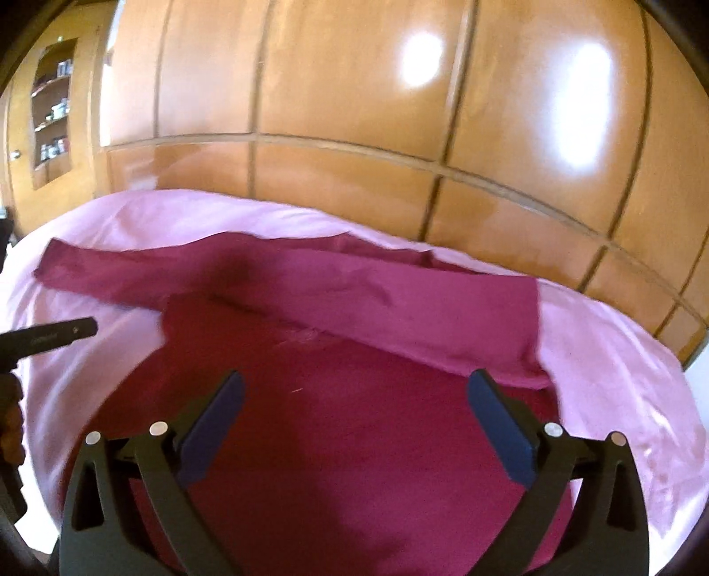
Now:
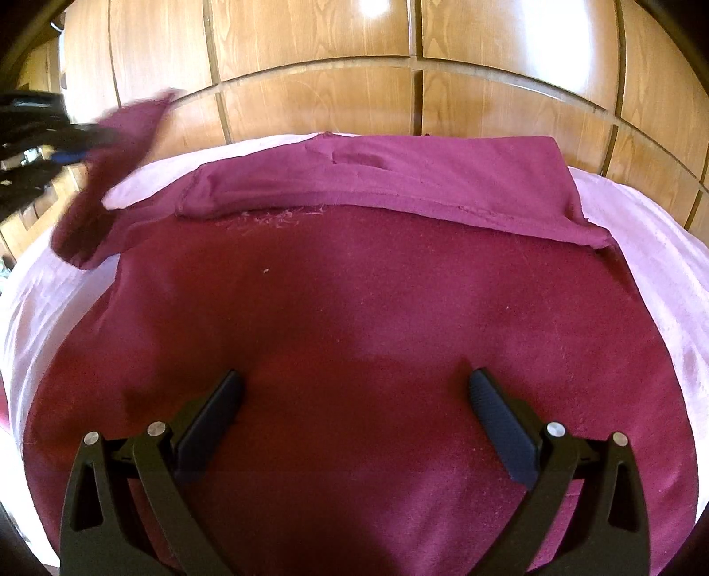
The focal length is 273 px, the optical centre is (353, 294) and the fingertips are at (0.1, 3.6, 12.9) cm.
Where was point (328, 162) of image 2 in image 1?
[344, 286]
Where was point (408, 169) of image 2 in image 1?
[405, 306]
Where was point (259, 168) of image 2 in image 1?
[284, 273]
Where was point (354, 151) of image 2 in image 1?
[367, 278]
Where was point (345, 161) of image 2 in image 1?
[358, 287]
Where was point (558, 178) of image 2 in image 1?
[525, 322]
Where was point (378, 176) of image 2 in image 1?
[380, 311]
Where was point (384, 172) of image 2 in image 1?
[386, 307]
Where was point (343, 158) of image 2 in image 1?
[356, 284]
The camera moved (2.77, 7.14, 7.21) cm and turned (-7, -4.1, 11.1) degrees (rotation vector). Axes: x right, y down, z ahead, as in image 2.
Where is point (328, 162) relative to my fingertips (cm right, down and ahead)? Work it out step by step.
In image 1: (344, 286)
Lens distortion: too large to triangulate
Depth by eye ≈ 22.5 cm
Right of the camera ≈ -2.3 cm
Down from the camera ≈ -11.8 cm
Offset = (right, down, depth) - fingertips = (-2.3, -11.8, 22.5) - (0.1, 3.6, 12.9) = (-2.4, -15.4, 9.6) cm
Between the fingers? no
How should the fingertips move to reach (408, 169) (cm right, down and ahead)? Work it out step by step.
In image 1: (405, 306)
Lens distortion: too large to triangulate
Depth by eye ≈ 21.4 cm
Right of the camera ≈ 4.8 cm
Down from the camera ≈ -10.7 cm
Offset = (right, down, depth) - fingertips = (4.8, -10.7, 21.4) - (0.1, 3.6, 12.9) = (4.7, -14.3, 8.5) cm
Between the fingers? no
